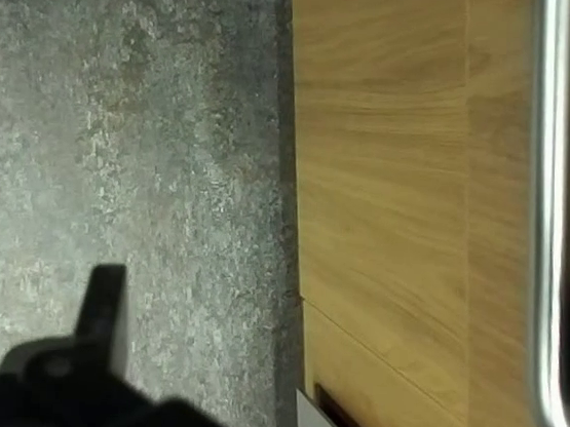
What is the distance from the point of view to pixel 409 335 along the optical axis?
0.632 metres

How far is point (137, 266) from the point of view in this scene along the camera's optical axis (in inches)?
35.66

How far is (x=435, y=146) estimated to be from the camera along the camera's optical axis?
0.565 metres

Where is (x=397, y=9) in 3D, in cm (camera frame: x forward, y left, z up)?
(60.2, -8.6, 15.9)

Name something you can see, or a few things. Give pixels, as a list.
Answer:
- metal bar handle (554, 131)

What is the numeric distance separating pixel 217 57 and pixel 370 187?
12.42 inches

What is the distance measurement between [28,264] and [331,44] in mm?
433

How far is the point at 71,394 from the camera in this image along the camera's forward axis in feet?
0.348

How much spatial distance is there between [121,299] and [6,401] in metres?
0.034

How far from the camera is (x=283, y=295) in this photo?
38.30 inches

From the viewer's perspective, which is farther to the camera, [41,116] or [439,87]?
[41,116]

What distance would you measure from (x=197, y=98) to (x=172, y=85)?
0.113ft

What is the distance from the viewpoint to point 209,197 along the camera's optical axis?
0.920 metres

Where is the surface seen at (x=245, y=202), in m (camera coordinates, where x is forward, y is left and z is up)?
(0.936, 0.050, 0.014)

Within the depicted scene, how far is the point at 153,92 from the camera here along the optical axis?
879 millimetres

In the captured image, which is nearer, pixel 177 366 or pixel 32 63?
pixel 32 63

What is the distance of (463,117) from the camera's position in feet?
1.734

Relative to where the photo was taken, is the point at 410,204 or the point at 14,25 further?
the point at 14,25
